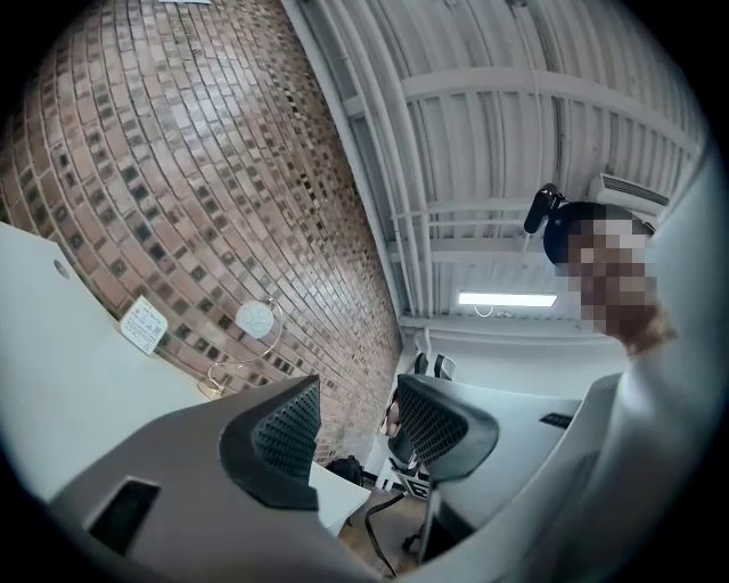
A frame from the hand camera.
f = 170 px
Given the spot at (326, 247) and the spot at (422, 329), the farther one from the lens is the spot at (422, 329).
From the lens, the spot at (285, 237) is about 0.79 m away.
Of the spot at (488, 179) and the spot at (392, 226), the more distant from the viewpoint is the spot at (392, 226).
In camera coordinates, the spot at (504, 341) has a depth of 2.40 m.
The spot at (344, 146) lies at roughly 1.14 m from the camera.
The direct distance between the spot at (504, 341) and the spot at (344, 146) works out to 3.56 m.
